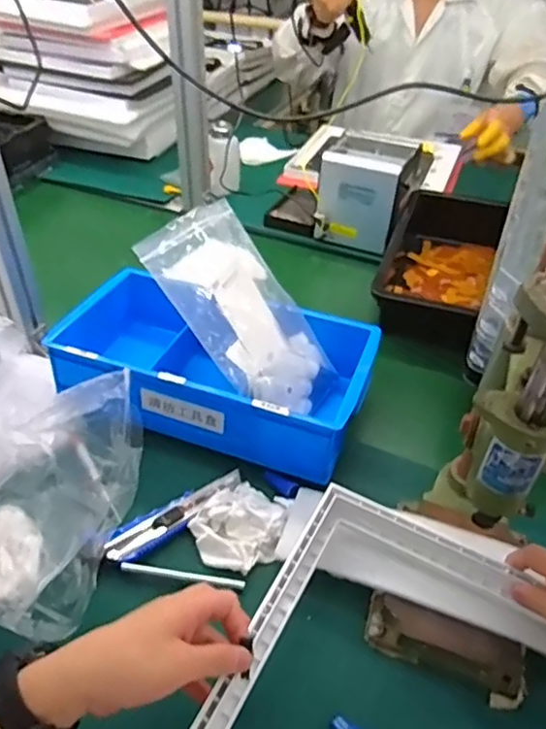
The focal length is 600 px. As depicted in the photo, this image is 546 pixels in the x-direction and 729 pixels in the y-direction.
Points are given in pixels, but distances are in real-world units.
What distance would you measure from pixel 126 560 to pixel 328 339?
347 millimetres

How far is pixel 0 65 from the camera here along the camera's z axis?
1.151 meters

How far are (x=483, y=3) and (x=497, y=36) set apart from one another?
7.0 cm

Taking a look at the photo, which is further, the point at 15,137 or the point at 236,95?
the point at 236,95

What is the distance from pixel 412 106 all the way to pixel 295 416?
3.418 ft

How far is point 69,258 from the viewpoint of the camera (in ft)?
3.535

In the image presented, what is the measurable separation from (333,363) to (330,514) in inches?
9.42

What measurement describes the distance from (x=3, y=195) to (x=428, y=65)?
1017 millimetres

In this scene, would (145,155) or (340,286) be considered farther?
(145,155)

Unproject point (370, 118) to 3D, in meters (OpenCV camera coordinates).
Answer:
(0.221, -0.563, 1.408)

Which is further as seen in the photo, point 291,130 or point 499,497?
point 291,130

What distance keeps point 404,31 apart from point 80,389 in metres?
1.123

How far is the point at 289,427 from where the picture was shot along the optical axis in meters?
0.602

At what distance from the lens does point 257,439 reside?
24.71 inches

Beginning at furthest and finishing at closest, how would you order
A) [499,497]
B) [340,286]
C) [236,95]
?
[236,95]
[340,286]
[499,497]

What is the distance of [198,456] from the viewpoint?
657mm

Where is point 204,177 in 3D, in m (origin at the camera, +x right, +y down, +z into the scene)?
(-0.122, -0.323, 1.034)

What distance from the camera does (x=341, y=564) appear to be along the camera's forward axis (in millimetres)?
530

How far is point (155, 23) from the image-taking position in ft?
3.645

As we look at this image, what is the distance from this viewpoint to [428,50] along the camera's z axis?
51.68 inches

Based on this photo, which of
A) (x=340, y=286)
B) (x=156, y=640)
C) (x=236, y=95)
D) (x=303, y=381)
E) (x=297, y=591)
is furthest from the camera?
(x=236, y=95)

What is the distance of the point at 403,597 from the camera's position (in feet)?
1.722

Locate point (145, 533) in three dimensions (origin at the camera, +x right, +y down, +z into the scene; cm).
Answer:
(-12.5, 16.4, 57.0)
